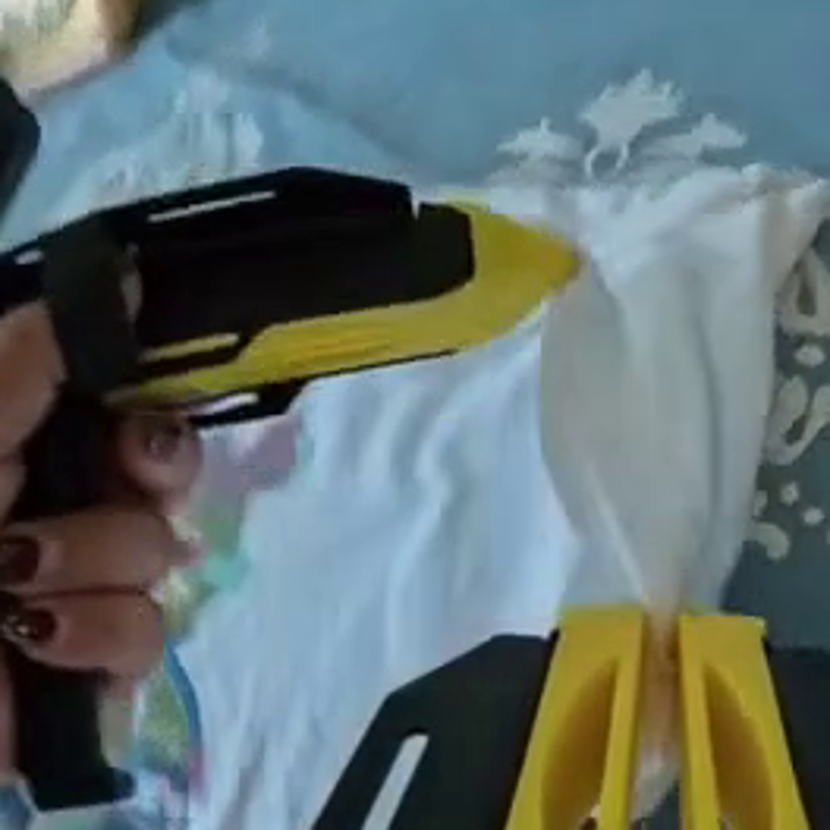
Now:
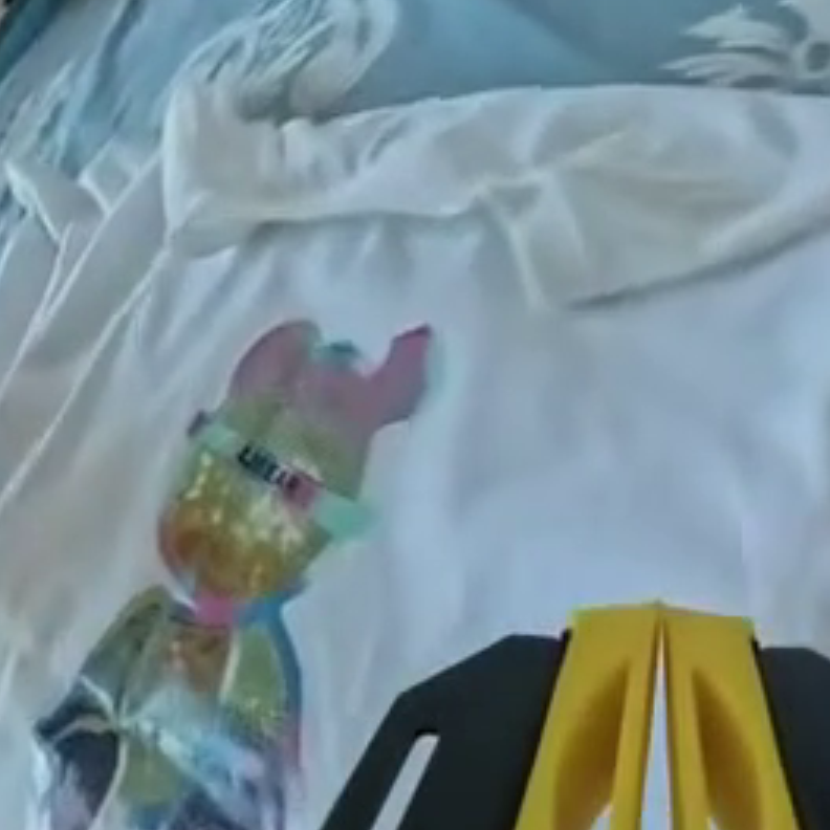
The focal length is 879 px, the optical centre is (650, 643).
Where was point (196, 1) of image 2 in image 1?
[81, 132]
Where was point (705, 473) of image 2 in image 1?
[516, 503]
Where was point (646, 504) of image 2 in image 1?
[470, 533]
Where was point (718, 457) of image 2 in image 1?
[526, 490]
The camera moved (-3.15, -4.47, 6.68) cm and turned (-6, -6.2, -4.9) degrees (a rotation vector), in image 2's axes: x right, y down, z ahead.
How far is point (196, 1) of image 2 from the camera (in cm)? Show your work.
In image 1: (81, 132)
Lens distortion: too large to triangulate
Estimated depth ≈ 67.9 cm
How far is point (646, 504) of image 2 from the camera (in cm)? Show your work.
In image 1: (470, 533)
Lens distortion: small
Without the rotation = (470, 533) rotated by (6, 6.2, 4.9) degrees = (579, 429)
Disparity in y = 429 − 504 = -75 px
Pixels from centre = 429 − 643 = -214 px
Depth = (focal length × move down − pixels from centre × move ahead) ÷ disparity = (879 × (-4.47) − (-214) × 6.68) ÷ (-75) = (-3929.13 − (-1429.52)) ÷ (-75) = -2499.61 ÷ (-75) = 33.3 cm
